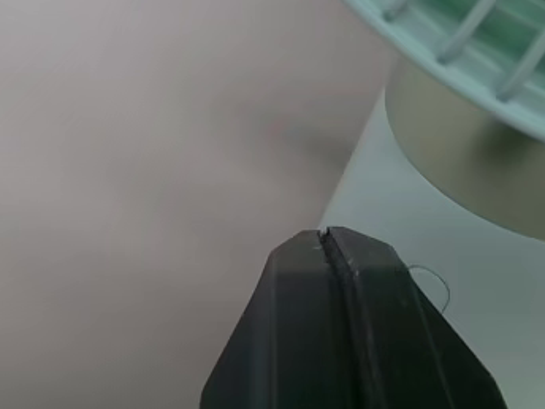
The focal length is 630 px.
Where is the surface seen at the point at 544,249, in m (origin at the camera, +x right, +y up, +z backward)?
(0.049, -0.008, -0.111)

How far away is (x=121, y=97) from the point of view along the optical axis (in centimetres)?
21.7

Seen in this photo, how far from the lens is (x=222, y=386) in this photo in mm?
64

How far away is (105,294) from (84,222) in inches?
0.98

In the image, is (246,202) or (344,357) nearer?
(344,357)

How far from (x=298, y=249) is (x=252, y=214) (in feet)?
0.33

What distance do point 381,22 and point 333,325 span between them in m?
0.04

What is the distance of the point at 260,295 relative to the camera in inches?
2.86

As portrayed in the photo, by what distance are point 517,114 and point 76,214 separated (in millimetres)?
134

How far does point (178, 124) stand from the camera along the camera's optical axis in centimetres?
21.0

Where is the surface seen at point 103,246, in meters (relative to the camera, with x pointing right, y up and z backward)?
(-0.046, -0.011, -0.172)

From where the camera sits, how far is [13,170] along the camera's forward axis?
189mm

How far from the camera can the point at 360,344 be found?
0.07 m

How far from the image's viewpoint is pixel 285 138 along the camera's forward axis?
0.21m

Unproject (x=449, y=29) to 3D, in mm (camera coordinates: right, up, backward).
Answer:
(22, 22, -79)

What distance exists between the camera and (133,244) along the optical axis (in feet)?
0.57

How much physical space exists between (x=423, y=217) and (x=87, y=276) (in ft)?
0.30

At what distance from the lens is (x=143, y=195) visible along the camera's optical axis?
0.610ft
